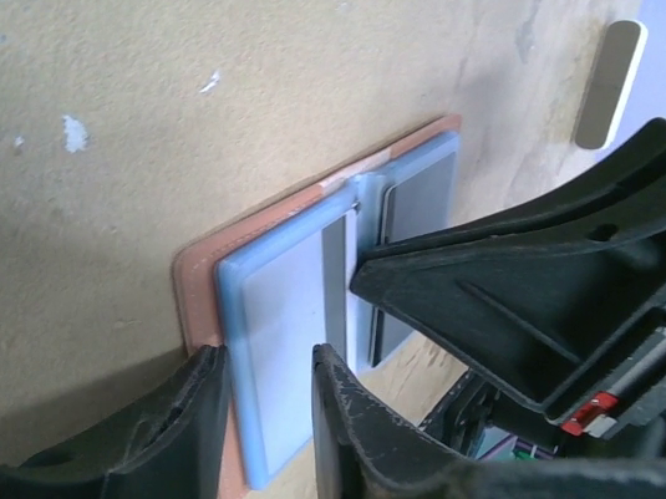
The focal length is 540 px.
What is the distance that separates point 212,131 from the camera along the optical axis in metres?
0.131

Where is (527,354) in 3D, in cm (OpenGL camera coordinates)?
(6.9, -3.8, -19.5)

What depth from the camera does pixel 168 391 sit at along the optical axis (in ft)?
0.330

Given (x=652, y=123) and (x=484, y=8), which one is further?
(x=484, y=8)

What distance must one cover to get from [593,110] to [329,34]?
0.383 m

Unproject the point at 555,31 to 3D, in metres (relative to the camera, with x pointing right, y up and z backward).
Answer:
(0.138, 0.135, -0.345)

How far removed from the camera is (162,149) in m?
0.120

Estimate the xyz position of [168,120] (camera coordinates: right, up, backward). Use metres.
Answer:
(-0.037, 0.029, -0.118)

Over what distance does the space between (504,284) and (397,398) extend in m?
0.151

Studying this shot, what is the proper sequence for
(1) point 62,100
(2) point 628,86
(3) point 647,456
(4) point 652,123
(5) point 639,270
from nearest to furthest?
(1) point 62,100, (5) point 639,270, (4) point 652,123, (3) point 647,456, (2) point 628,86

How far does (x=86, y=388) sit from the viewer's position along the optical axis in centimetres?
12.1

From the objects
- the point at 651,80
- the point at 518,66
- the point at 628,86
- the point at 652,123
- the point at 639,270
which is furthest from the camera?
the point at 651,80

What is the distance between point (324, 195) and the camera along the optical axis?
174 millimetres

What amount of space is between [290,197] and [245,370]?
54mm

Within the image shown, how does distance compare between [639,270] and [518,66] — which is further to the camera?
[518,66]

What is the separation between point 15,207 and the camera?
3.74 inches

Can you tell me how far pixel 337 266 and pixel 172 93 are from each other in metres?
0.086

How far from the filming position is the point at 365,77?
18.0 cm

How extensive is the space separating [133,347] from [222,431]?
3.1 centimetres

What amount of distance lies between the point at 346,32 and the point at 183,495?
136mm

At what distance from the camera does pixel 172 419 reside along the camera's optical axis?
8.7cm

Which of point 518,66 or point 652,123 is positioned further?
point 518,66

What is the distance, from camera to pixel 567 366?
0.190m
